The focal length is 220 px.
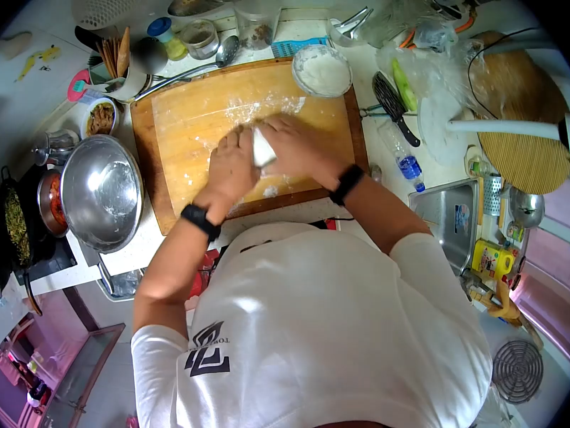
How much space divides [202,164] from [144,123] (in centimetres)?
20.2

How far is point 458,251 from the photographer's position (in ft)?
2.719

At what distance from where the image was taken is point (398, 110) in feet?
1.733

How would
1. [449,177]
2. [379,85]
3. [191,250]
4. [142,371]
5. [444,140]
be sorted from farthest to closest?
[449,177], [444,140], [379,85], [191,250], [142,371]

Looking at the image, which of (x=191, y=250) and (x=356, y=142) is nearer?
(x=191, y=250)

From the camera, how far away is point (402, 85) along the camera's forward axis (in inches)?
19.17

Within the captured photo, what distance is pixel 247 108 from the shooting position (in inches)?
17.88

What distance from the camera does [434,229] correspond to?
93.8 cm

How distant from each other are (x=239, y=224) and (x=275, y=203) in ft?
0.358

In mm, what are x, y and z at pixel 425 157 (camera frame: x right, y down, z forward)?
(451, -188, 585)

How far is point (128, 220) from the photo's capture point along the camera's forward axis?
50.3 centimetres

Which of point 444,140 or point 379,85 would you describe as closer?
point 379,85

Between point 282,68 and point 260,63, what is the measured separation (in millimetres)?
56

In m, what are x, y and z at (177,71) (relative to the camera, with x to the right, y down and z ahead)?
(-0.272, -0.380, 0.431)

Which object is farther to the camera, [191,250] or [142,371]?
[191,250]

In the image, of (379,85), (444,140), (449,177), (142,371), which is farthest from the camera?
(449,177)

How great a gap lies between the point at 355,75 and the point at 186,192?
21.73 inches

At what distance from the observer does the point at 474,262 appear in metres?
0.744

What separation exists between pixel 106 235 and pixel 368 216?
2.167 ft

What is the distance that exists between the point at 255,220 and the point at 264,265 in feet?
1.065

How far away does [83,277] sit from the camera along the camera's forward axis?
0.513m

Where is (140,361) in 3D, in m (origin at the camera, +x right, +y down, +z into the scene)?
(-0.173, 0.174, 0.175)

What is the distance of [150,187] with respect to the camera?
0.479 m
